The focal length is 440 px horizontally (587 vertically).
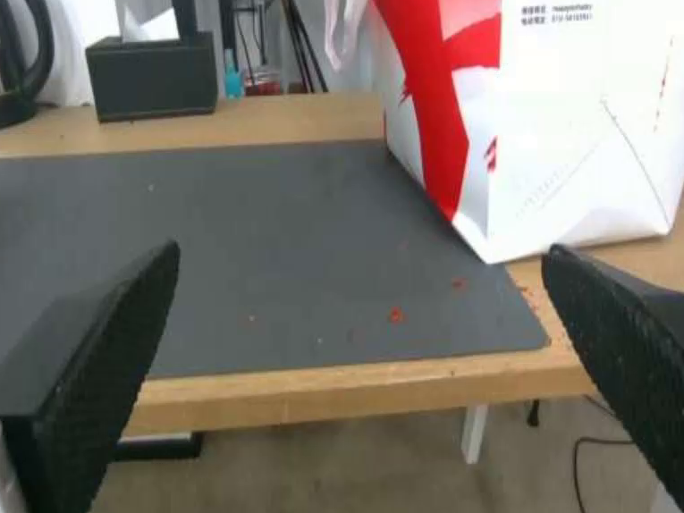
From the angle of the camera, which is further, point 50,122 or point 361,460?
point 361,460

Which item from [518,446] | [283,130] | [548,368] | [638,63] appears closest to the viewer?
[548,368]

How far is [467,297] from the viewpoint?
0.361 m

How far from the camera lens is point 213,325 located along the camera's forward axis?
13.13 inches

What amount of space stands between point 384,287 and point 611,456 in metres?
1.269

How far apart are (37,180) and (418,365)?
0.524m

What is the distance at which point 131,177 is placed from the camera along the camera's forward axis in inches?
21.69

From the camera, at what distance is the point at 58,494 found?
2.73 inches

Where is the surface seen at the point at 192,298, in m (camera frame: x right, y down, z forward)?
(-0.125, 0.026, 0.358)

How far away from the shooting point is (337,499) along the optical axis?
1.169 metres

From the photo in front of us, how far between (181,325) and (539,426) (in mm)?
1323

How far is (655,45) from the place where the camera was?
35.8cm

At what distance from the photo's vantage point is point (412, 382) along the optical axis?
296 millimetres

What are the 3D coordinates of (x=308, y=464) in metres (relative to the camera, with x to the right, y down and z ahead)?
(-0.098, 0.448, 1.242)

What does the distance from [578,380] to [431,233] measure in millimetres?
171

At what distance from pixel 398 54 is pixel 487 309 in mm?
192

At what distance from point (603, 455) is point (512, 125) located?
1.241 m

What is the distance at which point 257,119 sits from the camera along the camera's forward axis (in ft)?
2.465

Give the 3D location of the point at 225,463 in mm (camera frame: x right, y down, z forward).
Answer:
(-334, 446, 1231)

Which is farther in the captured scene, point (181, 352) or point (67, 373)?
point (181, 352)

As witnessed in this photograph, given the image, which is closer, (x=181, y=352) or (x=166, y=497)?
(x=181, y=352)

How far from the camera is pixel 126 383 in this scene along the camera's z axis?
0.091 m

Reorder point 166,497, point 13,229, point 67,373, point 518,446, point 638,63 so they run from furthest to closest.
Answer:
point 518,446, point 166,497, point 13,229, point 638,63, point 67,373
